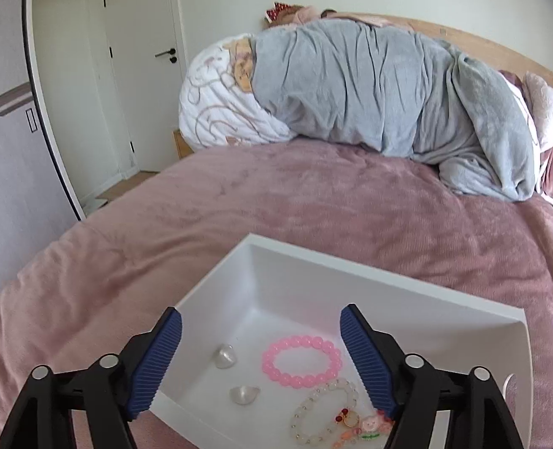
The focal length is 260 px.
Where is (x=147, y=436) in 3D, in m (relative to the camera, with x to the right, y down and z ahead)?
(-0.111, 0.187, 0.150)

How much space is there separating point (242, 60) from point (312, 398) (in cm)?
77.0

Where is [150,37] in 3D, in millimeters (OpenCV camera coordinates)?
(-863, -1377, 1340)

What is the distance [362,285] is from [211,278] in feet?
0.421

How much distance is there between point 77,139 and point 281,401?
2271 millimetres

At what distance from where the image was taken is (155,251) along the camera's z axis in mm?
358

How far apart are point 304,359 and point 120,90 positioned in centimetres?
239.2

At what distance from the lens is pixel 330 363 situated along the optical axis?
23.0cm

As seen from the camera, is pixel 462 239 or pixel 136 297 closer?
pixel 136 297

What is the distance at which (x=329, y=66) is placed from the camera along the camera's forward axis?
0.597m

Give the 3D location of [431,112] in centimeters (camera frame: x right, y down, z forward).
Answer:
(40.9, -30.1, 54.8)

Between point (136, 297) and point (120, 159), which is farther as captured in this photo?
point (120, 159)

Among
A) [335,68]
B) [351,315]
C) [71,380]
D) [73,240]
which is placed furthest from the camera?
[335,68]

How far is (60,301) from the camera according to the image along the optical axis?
0.817 ft

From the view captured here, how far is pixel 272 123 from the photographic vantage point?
2.307 ft

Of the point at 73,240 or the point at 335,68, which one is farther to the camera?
the point at 335,68

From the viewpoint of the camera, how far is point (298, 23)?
0.912 metres

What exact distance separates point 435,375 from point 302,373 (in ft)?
0.615

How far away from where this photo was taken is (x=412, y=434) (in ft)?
0.144

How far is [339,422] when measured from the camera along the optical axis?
0.575ft

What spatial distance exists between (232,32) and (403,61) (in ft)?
3.546

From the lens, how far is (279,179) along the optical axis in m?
0.548

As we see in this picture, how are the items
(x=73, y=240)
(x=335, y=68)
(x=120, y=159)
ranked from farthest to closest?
(x=120, y=159), (x=335, y=68), (x=73, y=240)
